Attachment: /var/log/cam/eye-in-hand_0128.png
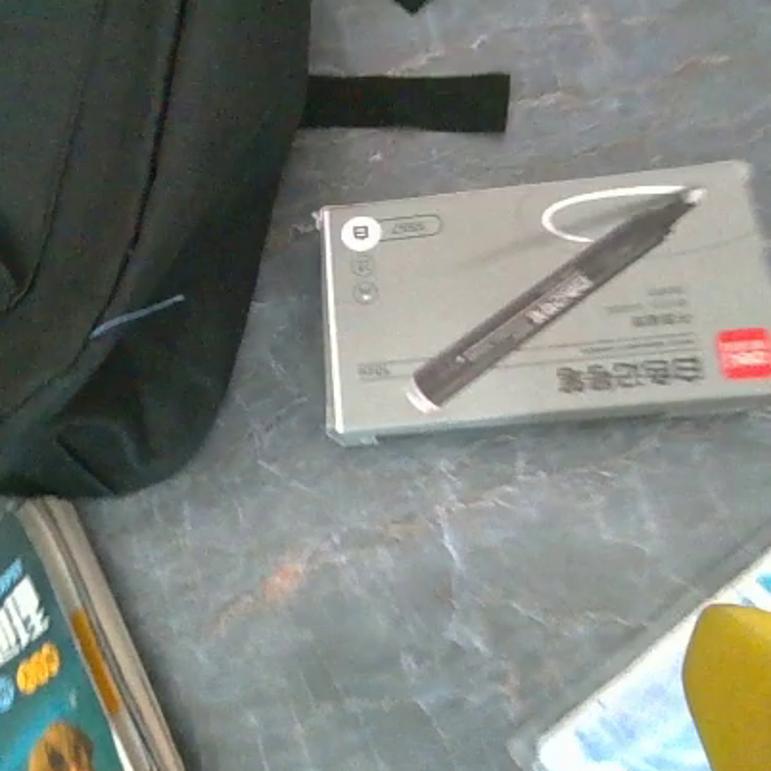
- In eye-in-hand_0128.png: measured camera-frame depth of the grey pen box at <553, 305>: 250 mm
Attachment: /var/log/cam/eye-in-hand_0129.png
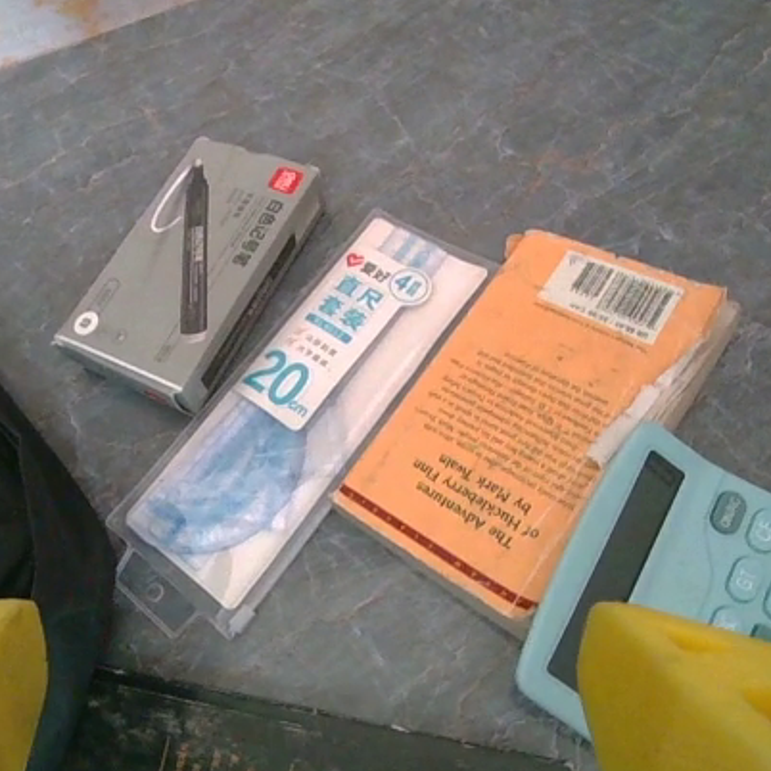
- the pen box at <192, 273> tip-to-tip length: 150 mm
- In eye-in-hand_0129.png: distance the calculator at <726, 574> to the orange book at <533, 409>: 97 mm
